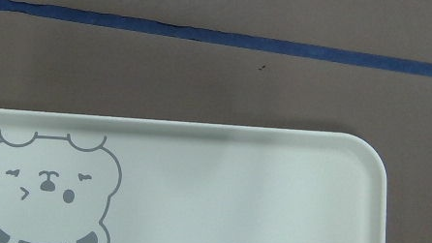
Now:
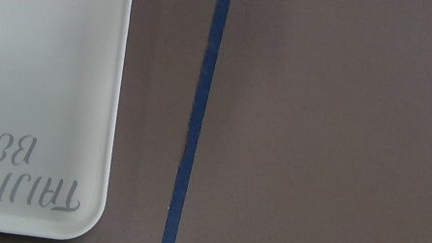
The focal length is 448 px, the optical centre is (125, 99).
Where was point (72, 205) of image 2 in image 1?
out of view
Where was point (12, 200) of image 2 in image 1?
out of view
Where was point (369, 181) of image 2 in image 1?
out of view
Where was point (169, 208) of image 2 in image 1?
out of view
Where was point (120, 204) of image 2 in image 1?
out of view
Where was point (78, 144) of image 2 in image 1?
out of view
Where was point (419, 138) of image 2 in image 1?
out of view
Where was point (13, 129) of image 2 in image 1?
out of view
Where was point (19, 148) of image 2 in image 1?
out of view
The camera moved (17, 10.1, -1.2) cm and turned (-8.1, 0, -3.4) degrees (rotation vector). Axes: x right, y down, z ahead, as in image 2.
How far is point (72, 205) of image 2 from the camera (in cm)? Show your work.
In image 1: out of view, so can't triangulate
Estimated depth ≈ 34.4 cm
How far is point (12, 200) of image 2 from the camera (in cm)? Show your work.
In image 1: out of view, so can't triangulate
Estimated depth ≈ 34.3 cm
